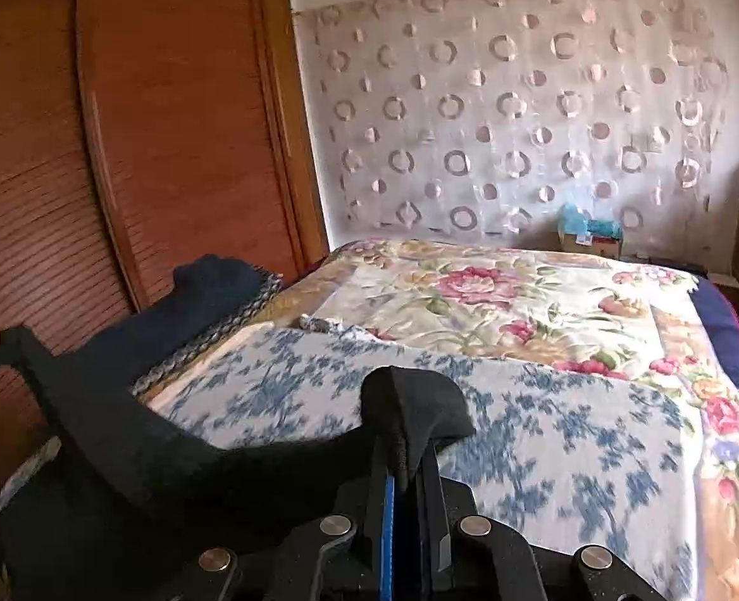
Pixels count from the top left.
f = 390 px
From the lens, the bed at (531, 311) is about 42.8 in away.
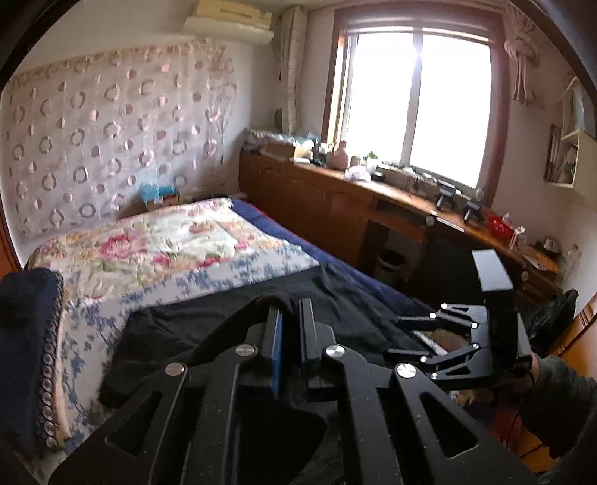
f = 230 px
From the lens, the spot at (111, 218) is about 60.1 in away.
